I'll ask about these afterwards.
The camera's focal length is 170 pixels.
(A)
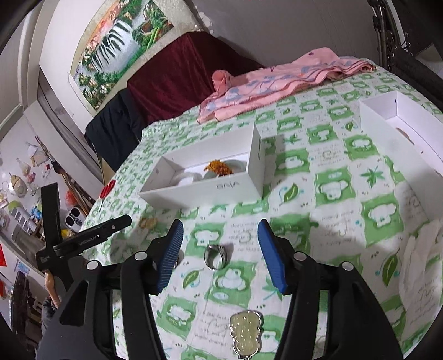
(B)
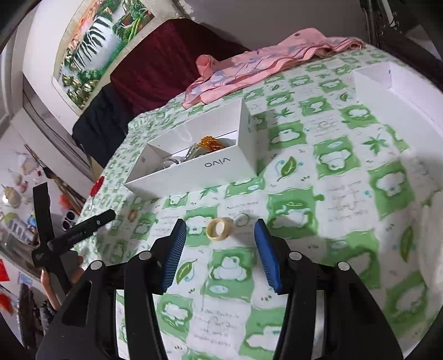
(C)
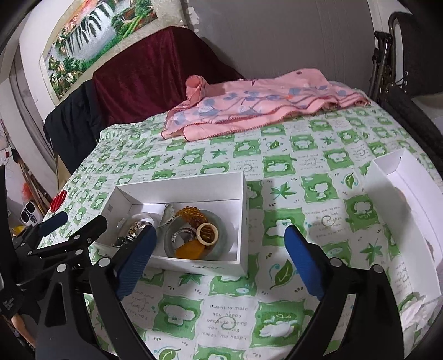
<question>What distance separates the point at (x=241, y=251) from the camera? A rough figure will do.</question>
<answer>About 5 in</answer>
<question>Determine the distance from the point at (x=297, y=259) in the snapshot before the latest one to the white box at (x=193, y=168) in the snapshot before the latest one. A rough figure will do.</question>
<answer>About 5 in</answer>
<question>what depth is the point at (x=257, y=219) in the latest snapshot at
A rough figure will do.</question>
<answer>About 7 in</answer>
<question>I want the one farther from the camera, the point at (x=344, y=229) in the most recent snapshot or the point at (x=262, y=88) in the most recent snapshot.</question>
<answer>The point at (x=262, y=88) in the most recent snapshot</answer>
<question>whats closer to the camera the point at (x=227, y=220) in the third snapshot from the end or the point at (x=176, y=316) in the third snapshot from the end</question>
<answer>The point at (x=176, y=316) in the third snapshot from the end</answer>
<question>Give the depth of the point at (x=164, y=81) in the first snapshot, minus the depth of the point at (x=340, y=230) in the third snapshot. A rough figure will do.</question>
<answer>17 in</answer>
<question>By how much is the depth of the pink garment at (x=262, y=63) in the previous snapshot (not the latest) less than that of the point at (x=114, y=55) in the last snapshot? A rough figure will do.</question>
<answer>8 in</answer>
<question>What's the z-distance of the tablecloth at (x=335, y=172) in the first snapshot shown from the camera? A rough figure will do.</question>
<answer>About 6 in</answer>
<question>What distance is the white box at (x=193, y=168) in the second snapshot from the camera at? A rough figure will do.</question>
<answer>About 7 in</answer>
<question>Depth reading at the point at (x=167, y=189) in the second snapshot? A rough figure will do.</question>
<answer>About 8 in</answer>
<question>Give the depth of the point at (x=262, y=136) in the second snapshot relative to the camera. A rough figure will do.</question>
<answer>About 8 in</answer>
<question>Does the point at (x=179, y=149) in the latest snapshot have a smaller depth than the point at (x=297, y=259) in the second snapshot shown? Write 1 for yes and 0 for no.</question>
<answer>0</answer>
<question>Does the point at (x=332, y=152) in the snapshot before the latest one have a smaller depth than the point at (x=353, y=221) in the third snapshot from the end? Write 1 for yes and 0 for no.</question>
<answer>0</answer>
